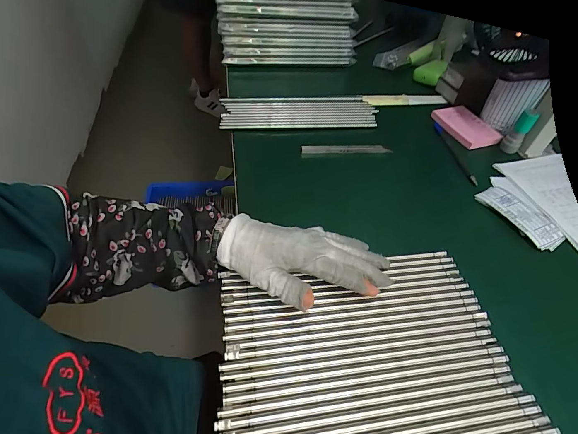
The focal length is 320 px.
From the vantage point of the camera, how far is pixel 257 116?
50.5 cm

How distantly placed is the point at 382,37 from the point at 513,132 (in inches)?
18.18

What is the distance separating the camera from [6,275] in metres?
0.186

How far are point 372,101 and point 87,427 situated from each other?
0.567m

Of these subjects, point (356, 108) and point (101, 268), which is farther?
point (356, 108)

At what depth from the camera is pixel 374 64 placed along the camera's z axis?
0.660 metres

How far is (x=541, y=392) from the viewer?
268 millimetres

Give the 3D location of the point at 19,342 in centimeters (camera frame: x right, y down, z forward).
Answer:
(-14.5, 6.8, 17.5)

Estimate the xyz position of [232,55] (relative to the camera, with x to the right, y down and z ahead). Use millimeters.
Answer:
(-110, -311, 626)

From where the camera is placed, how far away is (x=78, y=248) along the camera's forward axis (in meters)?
0.294

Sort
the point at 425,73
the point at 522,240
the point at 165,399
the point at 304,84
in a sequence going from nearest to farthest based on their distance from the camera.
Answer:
1. the point at 165,399
2. the point at 522,240
3. the point at 425,73
4. the point at 304,84

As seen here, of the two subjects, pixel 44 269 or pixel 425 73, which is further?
pixel 425 73

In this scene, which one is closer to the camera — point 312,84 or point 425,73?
point 425,73

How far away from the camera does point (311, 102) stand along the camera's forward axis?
0.538 m

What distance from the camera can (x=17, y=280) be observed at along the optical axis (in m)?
0.192

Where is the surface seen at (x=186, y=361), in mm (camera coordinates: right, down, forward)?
(-138, 195, 439)

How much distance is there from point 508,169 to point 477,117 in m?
0.126

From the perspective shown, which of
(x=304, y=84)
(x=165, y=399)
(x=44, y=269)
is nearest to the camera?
(x=44, y=269)

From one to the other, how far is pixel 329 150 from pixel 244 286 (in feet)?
0.814

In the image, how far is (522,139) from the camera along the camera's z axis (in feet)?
1.572

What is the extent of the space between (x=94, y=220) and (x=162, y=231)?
6.0 cm

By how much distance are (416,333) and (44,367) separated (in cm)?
27.7

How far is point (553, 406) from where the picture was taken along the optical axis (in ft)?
0.858
